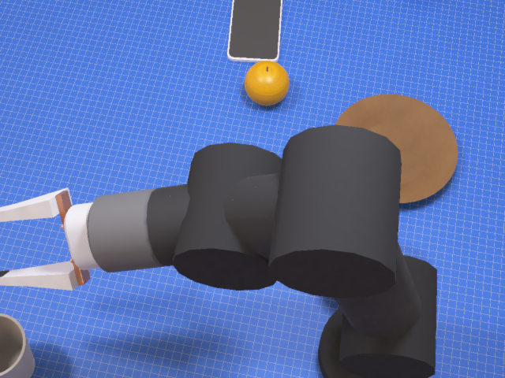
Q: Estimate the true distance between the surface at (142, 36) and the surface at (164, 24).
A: about 0.039 m
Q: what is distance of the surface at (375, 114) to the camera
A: about 1.091 m
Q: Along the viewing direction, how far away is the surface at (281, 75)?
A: about 1.071 m
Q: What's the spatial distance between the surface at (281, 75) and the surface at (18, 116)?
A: about 0.367 m
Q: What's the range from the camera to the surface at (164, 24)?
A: about 1.176 m
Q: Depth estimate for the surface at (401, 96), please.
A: about 1.091 m
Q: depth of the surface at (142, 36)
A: about 1.165 m
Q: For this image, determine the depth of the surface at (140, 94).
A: about 1.118 m
